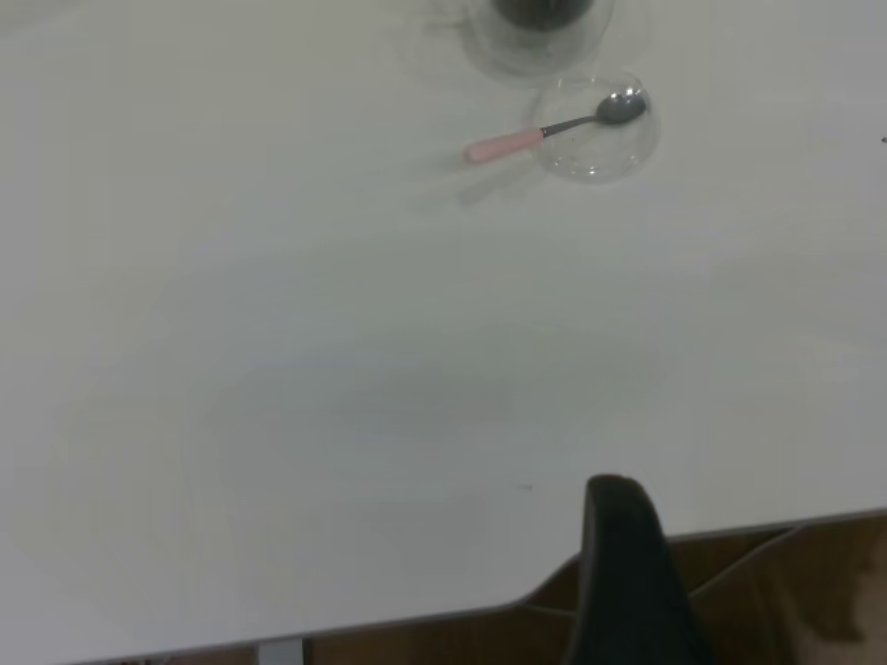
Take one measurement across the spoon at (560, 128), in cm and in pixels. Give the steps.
Real span: about 13.0 cm
Opposite edges: (471, 161), (644, 99)
Span in the image = sqrt((644 - 471)^2 + (161 - 99)^2) = 184 px
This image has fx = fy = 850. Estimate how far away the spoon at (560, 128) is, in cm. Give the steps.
Distance from the camera = focal length * real span / span in the image = 850 * 13.0 / 184 = 60.1 cm
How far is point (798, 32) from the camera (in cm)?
61.4
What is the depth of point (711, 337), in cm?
51.3
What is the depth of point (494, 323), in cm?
52.1
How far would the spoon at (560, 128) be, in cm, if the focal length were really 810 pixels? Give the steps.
Distance from the camera = focal length * real span / span in the image = 810 * 13.0 / 184 = 57.2 cm
